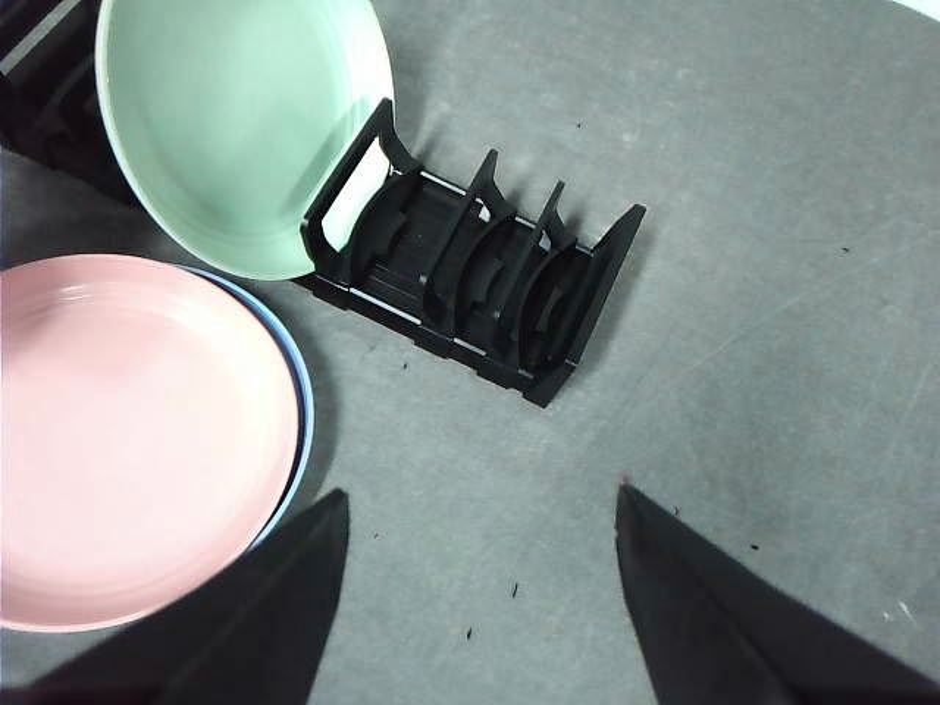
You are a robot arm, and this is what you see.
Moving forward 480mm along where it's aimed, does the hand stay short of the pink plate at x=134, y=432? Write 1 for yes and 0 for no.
0
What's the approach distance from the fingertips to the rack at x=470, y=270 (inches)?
roughly 12.7in
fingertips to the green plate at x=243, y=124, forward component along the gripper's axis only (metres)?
roughly 0.308m
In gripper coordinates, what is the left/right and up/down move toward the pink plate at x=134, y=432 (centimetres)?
20.1cm to the left; 11.1cm down
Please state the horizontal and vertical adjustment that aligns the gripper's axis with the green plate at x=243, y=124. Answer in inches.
5.5in to the left; 2.2in up
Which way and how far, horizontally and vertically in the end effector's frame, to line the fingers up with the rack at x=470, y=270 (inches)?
0.3in to the left; 1.5in down
